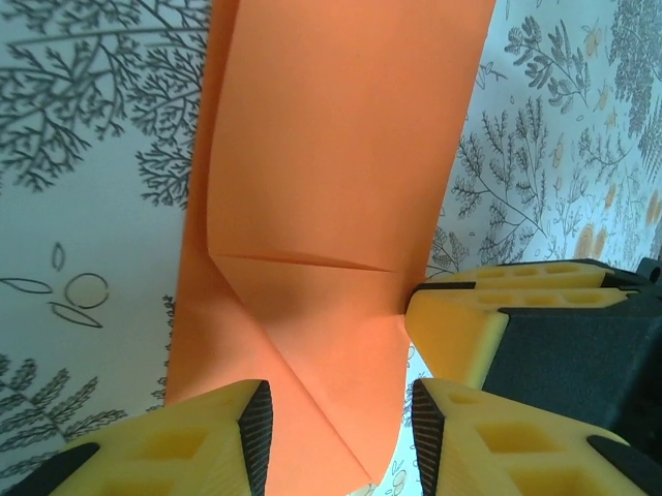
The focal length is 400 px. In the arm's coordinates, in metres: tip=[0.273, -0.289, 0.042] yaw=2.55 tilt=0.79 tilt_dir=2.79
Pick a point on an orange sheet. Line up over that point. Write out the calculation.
Orange sheet: pixel (329, 134)
Spot straight below the gripper: (273, 352)
Offset right in the image ~ 0.020 m
Offset up in the image ~ 0.058 m
Image right, in the arm's axes = (cos(yaw), sin(yaw)) = (cos(2.55), sin(2.55)) = (-0.830, 0.558)
Image up, in the arm's axes = (-sin(yaw), cos(yaw)) = (-0.558, -0.830)
Move = offset right * image right + offset up * image up = 0.020 * (-0.830, 0.558) + 0.058 * (-0.558, -0.830) = (-0.049, -0.037) m
New position = tip + move = (0.273, -0.289) + (-0.049, -0.037) = (0.224, -0.326) m
Distance to move = sqrt((-0.049)**2 + (-0.037)**2) = 0.061 m
Lined up already (within 0.02 m)? 0.061 >= 0.02, so no
